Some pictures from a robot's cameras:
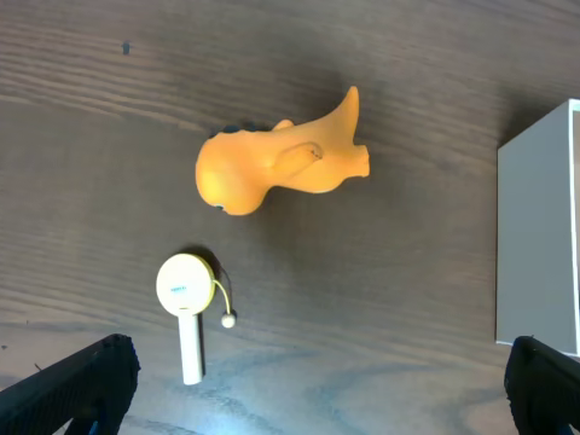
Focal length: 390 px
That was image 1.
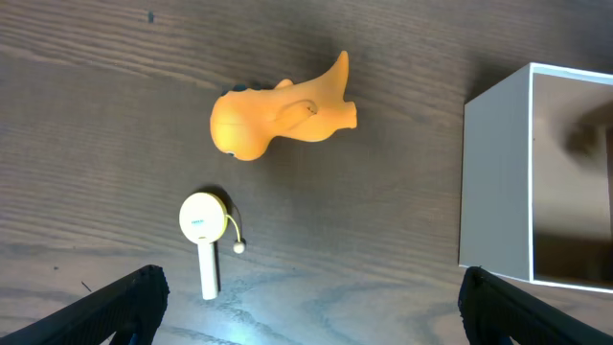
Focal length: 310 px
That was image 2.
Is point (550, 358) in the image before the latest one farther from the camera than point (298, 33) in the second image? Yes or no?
No

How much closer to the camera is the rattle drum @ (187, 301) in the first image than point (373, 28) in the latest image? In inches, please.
2.1

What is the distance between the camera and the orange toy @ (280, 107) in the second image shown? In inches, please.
11.0

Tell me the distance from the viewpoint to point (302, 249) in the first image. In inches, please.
13.7

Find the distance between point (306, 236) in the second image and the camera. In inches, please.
12.8

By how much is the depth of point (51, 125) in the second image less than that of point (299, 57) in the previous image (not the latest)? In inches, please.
2.7

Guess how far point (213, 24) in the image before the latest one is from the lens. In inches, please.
15.6

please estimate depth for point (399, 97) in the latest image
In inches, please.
14.2

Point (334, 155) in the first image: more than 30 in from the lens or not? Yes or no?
No

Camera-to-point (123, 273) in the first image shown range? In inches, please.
13.4

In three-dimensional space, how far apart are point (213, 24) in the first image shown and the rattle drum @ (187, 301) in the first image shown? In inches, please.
10.7

